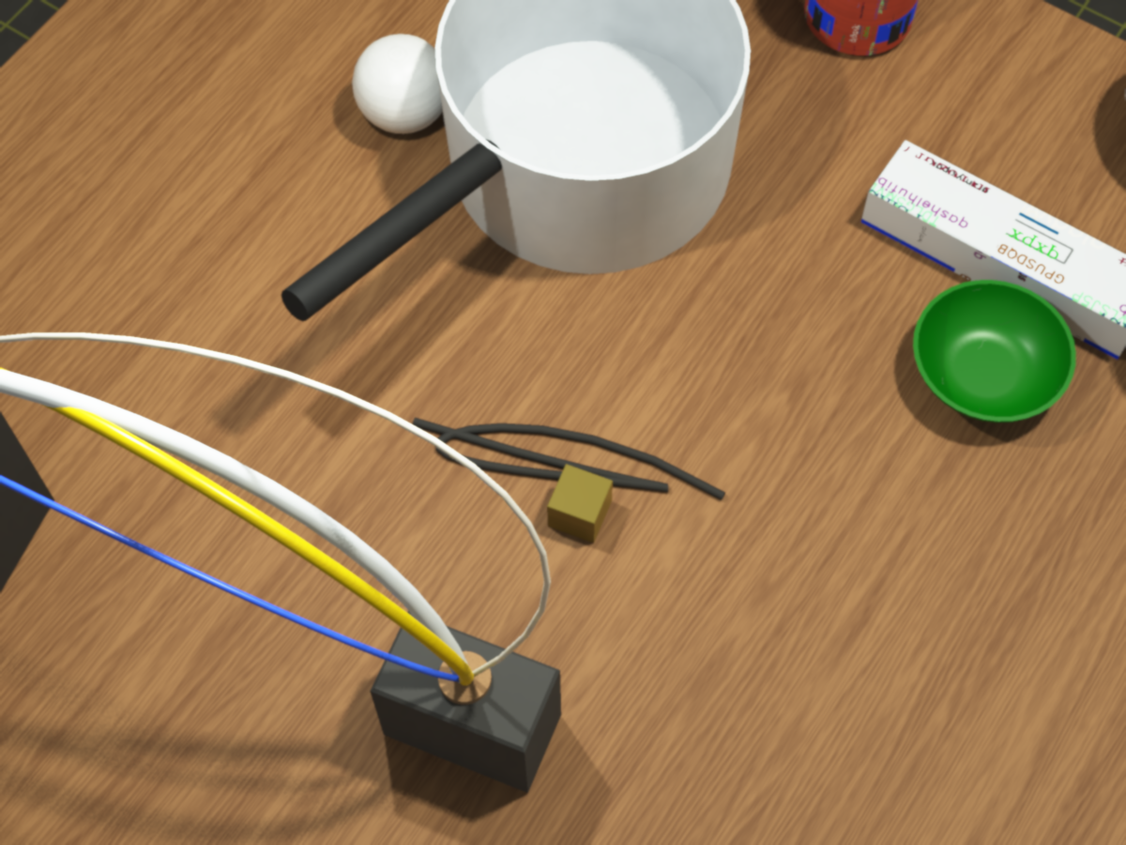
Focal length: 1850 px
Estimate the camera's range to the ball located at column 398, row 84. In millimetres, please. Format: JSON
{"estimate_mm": 1234}

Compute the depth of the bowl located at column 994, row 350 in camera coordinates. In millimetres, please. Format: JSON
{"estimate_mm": 1203}

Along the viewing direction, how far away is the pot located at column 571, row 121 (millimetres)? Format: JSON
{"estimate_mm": 1287}

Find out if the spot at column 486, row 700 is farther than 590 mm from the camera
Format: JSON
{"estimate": true}

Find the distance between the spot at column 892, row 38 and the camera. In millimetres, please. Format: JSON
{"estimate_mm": 1300}

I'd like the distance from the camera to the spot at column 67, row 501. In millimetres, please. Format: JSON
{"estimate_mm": 1164}

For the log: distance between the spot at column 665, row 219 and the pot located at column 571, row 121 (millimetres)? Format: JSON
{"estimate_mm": 134}

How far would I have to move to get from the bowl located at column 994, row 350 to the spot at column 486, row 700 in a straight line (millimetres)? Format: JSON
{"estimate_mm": 423}

